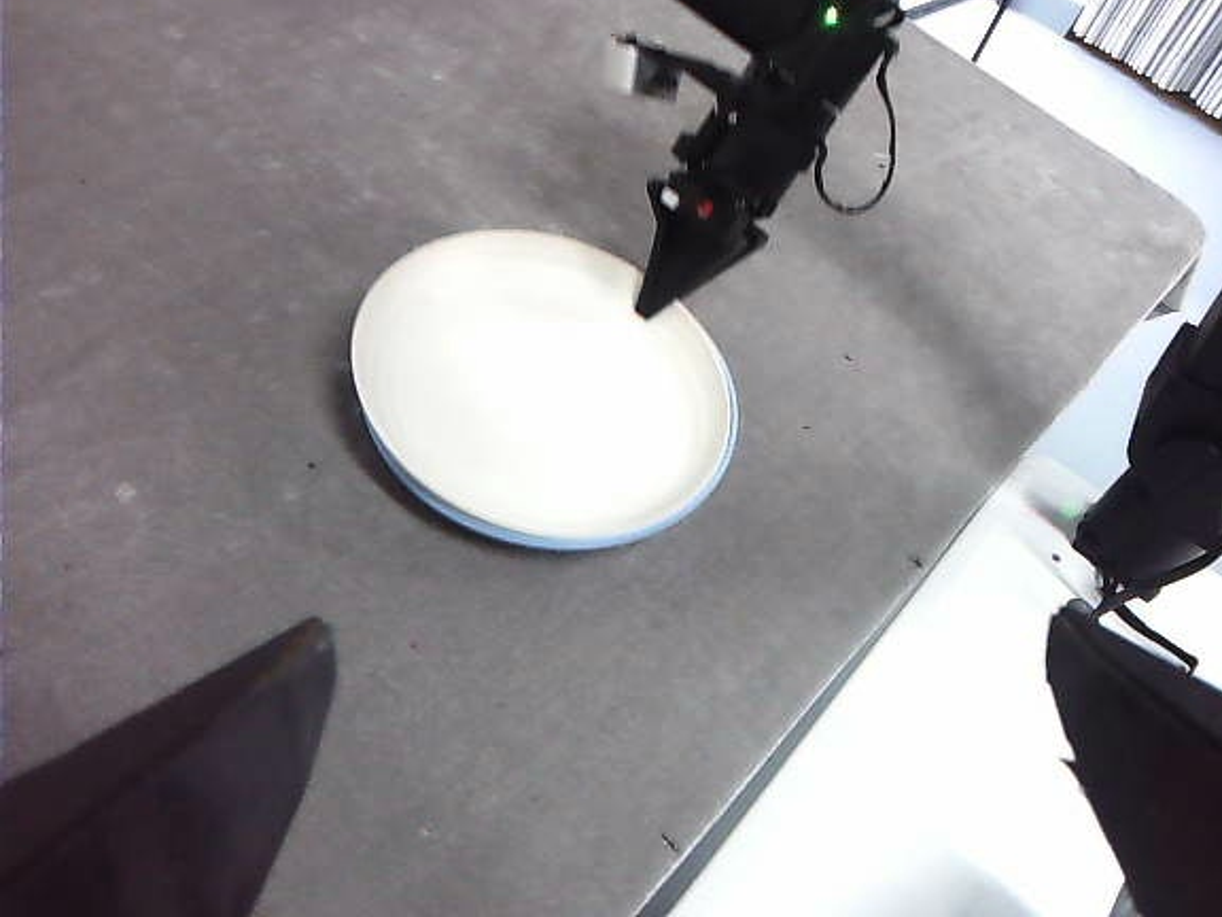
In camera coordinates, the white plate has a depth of 21 inches.
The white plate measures 8 inches across.
